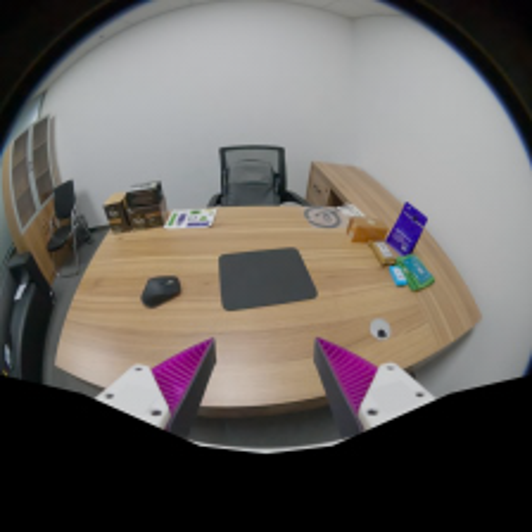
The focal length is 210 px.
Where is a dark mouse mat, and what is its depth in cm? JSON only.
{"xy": [264, 279], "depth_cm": 58.3}
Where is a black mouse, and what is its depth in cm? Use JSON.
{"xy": [160, 290], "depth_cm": 48.1}
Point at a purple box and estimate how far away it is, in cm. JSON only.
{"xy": [412, 226], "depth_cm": 64.5}
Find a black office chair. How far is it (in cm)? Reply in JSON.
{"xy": [250, 176], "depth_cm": 115.0}
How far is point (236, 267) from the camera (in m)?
0.61
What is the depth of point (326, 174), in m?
1.27
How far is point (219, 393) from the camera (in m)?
0.35
